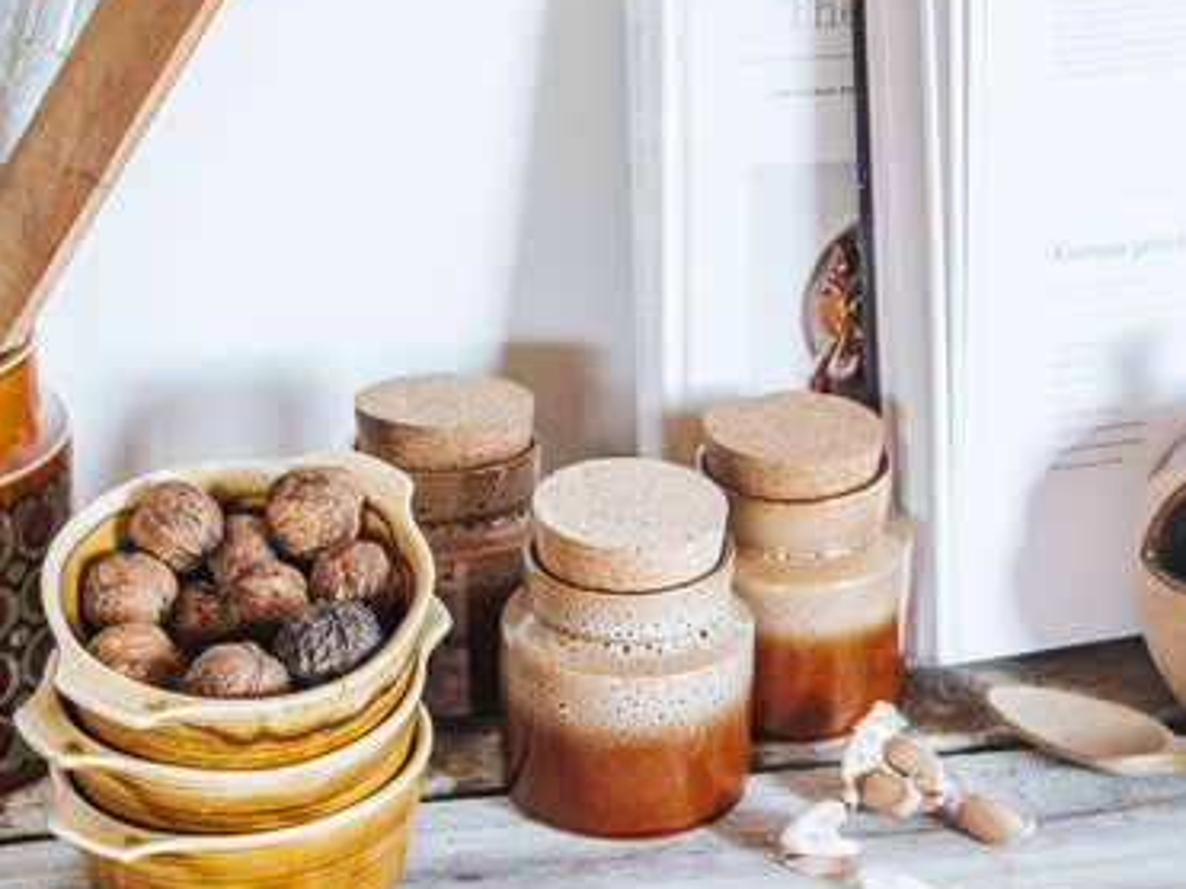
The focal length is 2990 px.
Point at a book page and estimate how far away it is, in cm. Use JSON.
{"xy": [1149, 231], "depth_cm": 113.2}
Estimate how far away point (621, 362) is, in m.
1.21
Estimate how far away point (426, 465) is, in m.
1.11
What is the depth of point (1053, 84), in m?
1.10
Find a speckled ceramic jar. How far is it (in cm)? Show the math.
Location: (628, 657)
Edge pixels: (624, 836), (628, 462)
Apparent span = √((628 - 624)² + (836 - 462)²) = 374 px
True span ≈ 13.1 cm
Depth = focal length · true span / apparent span = 2990 · 13.1 / 374 = 104.7 cm
